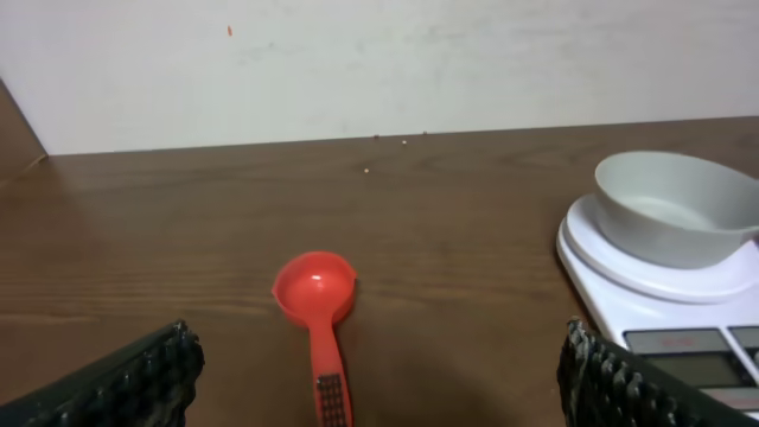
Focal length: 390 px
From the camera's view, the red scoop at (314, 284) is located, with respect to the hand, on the left.
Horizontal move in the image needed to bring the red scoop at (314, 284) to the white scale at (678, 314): right.
